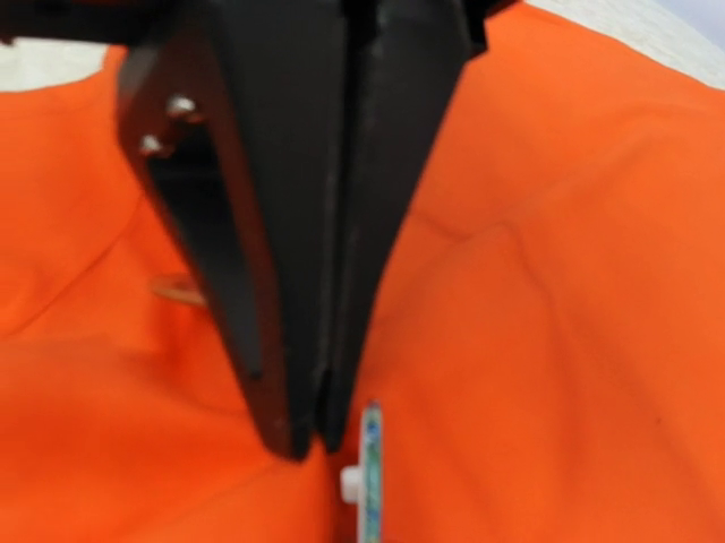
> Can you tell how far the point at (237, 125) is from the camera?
Roughly 7.5 centimeters from the viewpoint.
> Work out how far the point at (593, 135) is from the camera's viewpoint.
Roughly 32.6 centimeters.
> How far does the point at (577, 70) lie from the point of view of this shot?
The depth is 38.0 centimeters.
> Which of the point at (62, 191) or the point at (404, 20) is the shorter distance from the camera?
The point at (404, 20), it seems.
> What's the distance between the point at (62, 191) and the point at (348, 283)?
Roughly 16.2 centimeters.
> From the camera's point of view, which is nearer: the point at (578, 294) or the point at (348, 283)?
The point at (348, 283) is closer.
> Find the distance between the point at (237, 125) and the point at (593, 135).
I get 30.3 centimeters.
